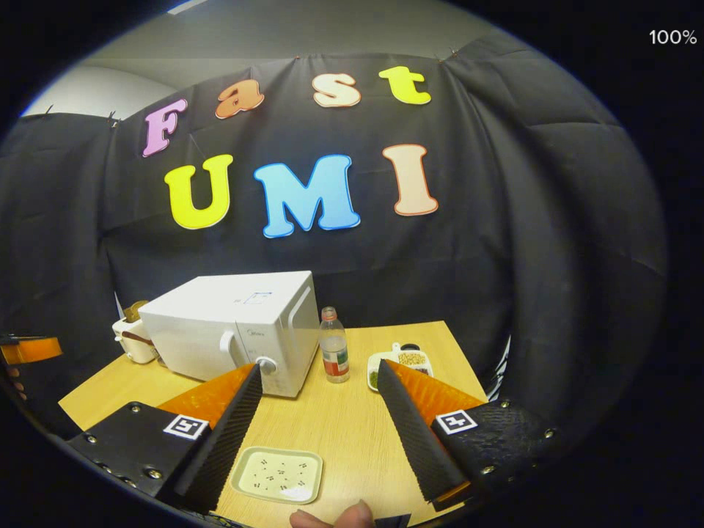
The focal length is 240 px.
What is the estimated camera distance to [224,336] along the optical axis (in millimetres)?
360

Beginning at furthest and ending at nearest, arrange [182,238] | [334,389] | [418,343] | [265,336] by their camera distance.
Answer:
[182,238]
[418,343]
[334,389]
[265,336]

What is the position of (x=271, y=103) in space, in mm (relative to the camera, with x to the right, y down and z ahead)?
(-272, -705, 655)

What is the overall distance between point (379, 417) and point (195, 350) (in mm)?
420

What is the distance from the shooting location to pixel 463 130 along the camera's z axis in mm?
678

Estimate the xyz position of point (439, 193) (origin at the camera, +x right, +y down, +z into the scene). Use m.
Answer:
(0.308, -0.272, 0.730)

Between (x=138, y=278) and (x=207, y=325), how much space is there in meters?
0.802

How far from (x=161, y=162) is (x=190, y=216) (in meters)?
0.356

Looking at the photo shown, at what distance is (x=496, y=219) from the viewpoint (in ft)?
2.246

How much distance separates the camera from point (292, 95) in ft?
2.142

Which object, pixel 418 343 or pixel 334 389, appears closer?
pixel 334 389

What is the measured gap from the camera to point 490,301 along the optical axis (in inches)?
29.53

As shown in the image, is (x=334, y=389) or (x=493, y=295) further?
(x=493, y=295)

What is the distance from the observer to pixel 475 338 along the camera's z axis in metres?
0.782

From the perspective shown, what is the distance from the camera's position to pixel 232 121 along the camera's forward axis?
25.97 inches

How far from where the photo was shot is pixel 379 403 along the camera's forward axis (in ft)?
1.312

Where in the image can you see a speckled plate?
(276, 475)

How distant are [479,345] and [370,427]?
0.650 metres
